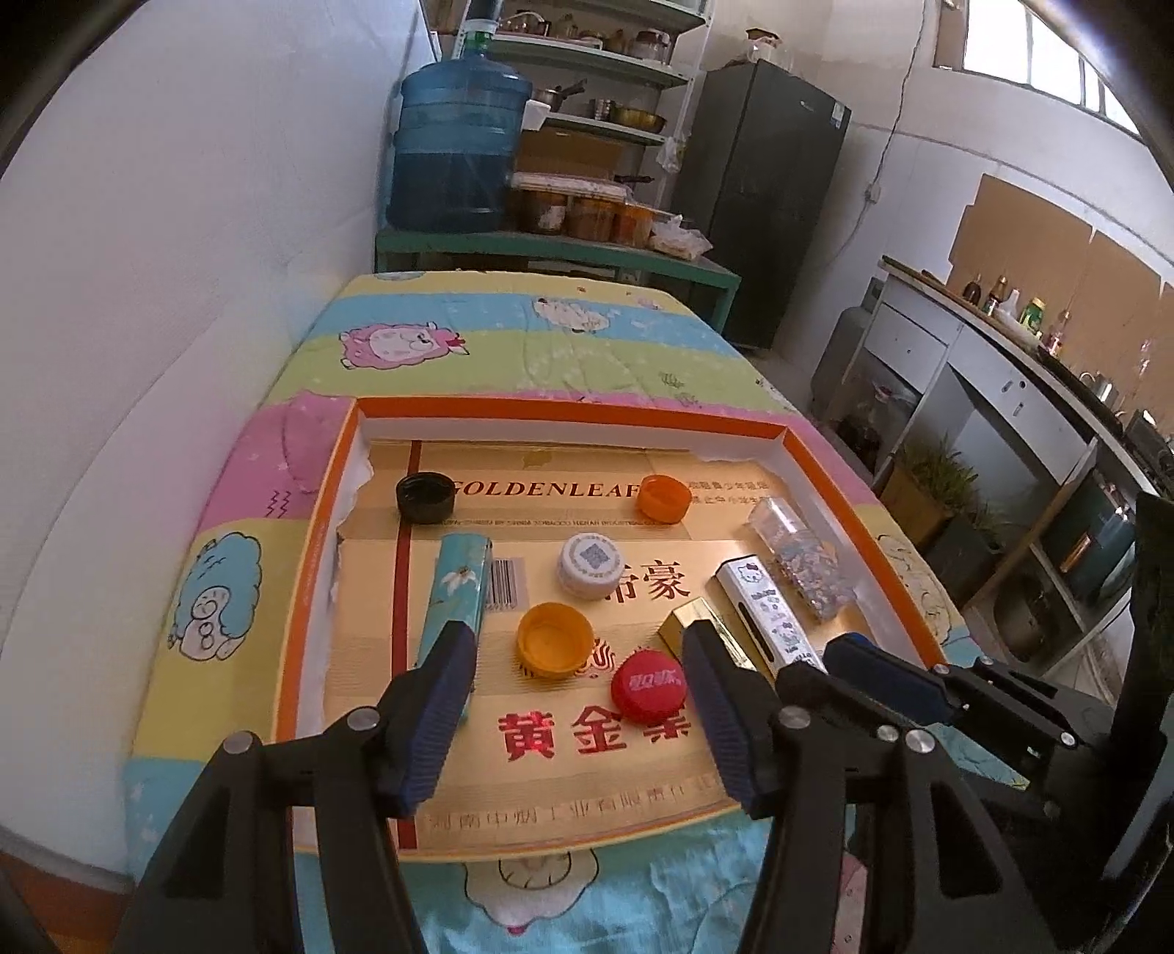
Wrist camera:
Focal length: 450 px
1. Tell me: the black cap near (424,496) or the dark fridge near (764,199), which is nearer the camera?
The black cap.
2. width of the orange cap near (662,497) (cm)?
3.1 centimetres.
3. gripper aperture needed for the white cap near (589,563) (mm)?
29 millimetres.
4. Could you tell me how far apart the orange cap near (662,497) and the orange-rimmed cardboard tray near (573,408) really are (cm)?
7.8 centimetres.
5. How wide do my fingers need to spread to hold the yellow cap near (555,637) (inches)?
1.2 inches.
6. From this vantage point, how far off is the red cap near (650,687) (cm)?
16.4 centimetres.
